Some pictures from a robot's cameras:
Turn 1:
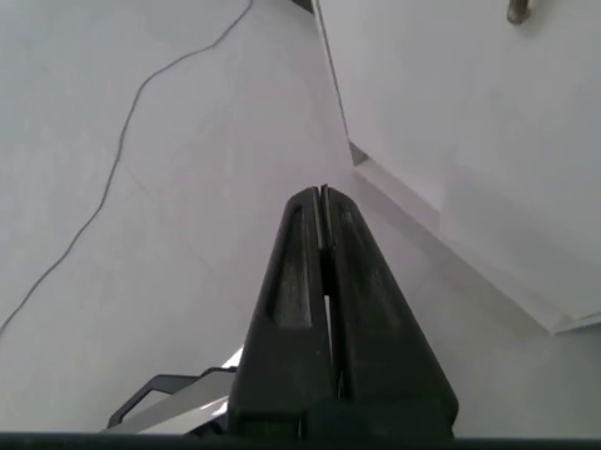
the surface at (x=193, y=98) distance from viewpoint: 108 centimetres
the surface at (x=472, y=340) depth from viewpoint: 71 centimetres
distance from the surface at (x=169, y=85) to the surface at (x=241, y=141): 31 centimetres
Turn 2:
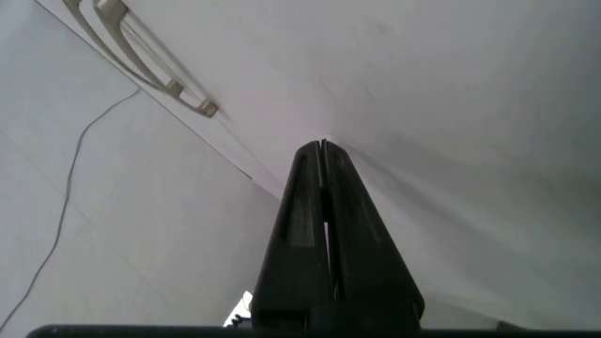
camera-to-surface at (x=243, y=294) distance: 73 centimetres
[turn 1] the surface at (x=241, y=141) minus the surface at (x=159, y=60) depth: -17 centimetres
